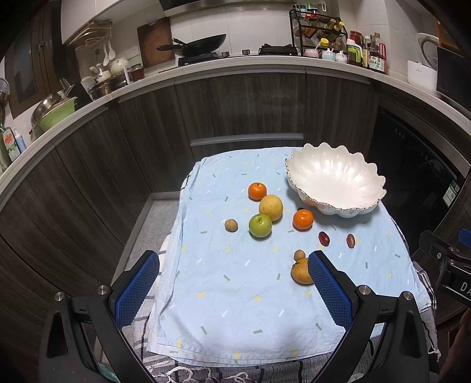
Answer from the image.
Operator: Moving at the same steady speed straight from the camera, which could the gripper reach last, the wok or the green apple?
Robot: The wok
Operator: If the white scalloped bowl near (x=336, y=181) must leave the photo by the nearest side, which way does it travel, right or left?
Robot: Right
